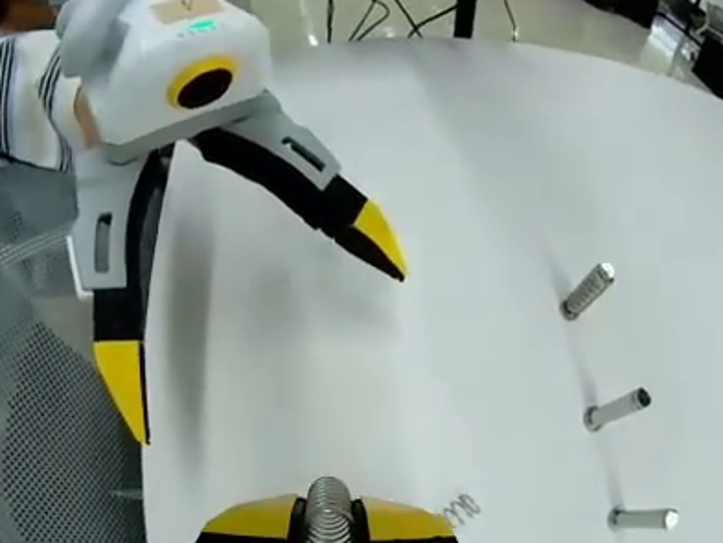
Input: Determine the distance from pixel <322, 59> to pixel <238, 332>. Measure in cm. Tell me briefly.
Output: About 37.4 centimeters.
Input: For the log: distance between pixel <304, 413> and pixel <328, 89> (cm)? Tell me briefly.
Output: approx 34.5 centimeters
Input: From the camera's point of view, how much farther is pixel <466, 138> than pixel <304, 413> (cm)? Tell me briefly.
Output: 13.4 centimeters.
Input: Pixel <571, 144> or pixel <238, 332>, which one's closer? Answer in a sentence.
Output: Pixel <238, 332> is in front.
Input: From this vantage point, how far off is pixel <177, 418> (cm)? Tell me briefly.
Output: 21.7 centimeters or so.
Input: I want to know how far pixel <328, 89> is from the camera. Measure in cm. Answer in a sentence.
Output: It's about 40.5 centimeters away.
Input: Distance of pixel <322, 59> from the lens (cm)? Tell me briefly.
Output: Roughly 44.8 centimeters from the viewpoint.
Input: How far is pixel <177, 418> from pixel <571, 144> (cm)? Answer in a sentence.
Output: It's about 44.1 centimeters.
